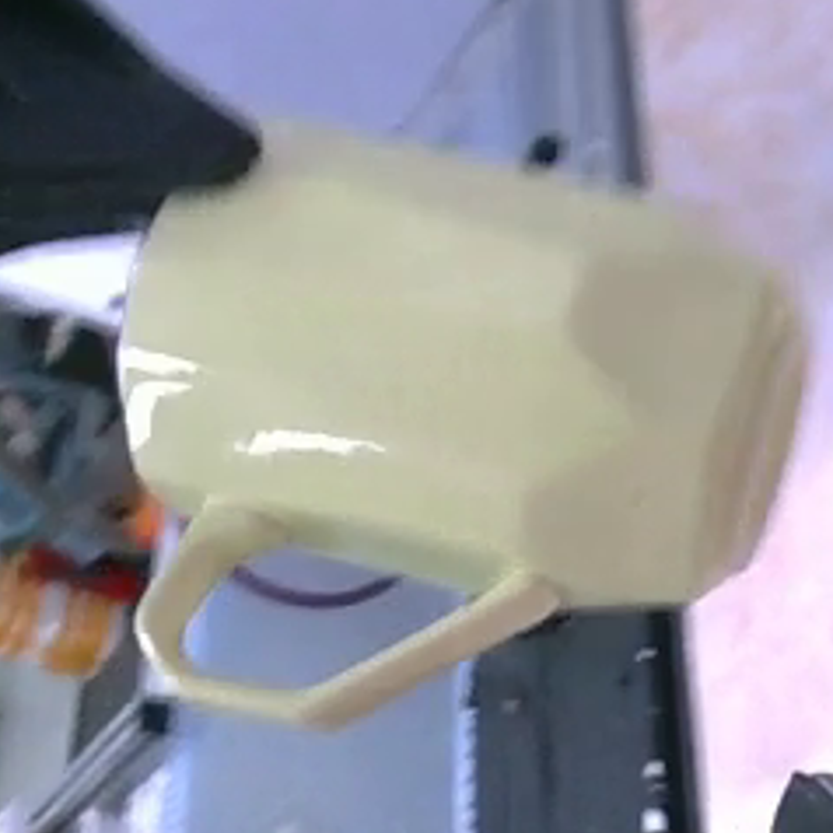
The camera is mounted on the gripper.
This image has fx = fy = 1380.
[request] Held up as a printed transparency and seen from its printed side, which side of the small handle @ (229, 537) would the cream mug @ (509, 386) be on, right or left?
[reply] Right
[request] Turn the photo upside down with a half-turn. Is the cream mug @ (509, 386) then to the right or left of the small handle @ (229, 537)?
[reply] Left
